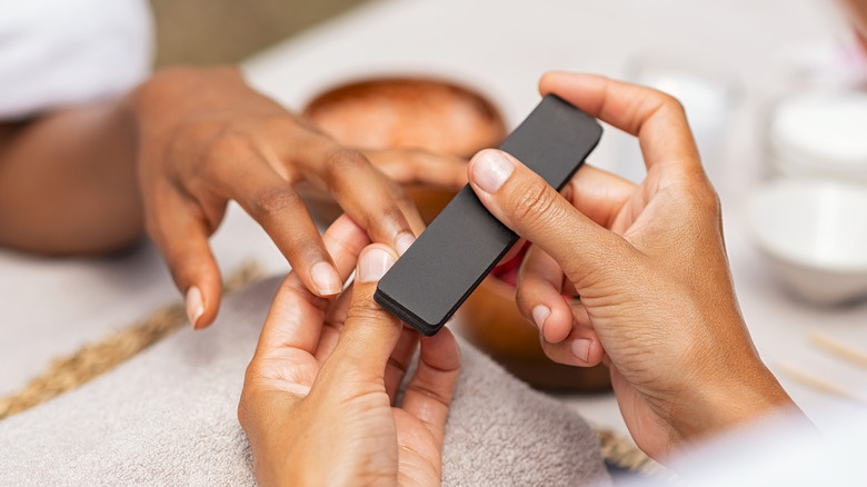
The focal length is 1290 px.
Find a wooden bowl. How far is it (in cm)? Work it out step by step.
Pixel: (405, 127)
Endpoints: (305, 116), (502, 120)
Apparent span = sqrt((502 - 305)^2 + (120 - 116)^2) = 197 px
Real span ≈ 10.3 cm
Depth = focal length * real span / apparent span = 1290 * 10.3 / 197 = 67.4 cm
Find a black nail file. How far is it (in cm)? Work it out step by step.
Pixel: (476, 226)
Endpoints: (398, 317), (580, 110)
Apparent span = sqrt((580 - 398)^2 + (317 - 110)^2) = 276 px
Real span ≈ 9.3 cm
Depth = focal length * real span / apparent span = 1290 * 9.3 / 276 = 43.5 cm
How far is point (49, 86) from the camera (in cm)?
63.6
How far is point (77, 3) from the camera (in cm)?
63.4
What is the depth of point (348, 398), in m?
0.39
